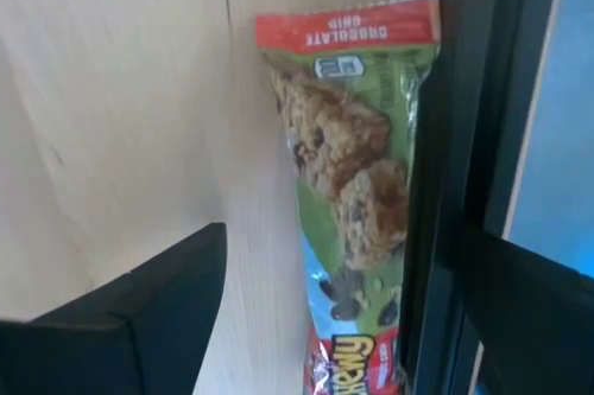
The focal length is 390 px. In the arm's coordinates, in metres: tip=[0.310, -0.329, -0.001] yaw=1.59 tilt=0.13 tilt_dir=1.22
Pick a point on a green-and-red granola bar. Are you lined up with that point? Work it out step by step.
Green-and-red granola bar: at (353, 205)
Spot straight below the gripper: (332, 245)
Gap right in the image ≈ 0.002 m
Gap up in the image ≈ 0.017 m
Image right, in the arm's axes = (cos(yaw), sin(yaw)) = (cos(1.59), sin(1.59)) = (-0.019, 1.000)
Image up, in the arm's axes = (-sin(yaw), cos(yaw)) = (-1.000, -0.019)
Move = gap right * image right + gap up * image up = 0.002 * (-0.019, 1.000) + 0.017 * (-1.000, -0.019) = (-0.017, 0.002) m
New position = tip + move = (0.310, -0.329) + (-0.017, 0.002) = (0.293, -0.327) m
Distance to move = sqrt((-0.017)^2 + 0.002^2) = 0.017 m
Lined up (within 0.02 m)? 0.017 < 0.02, so yes
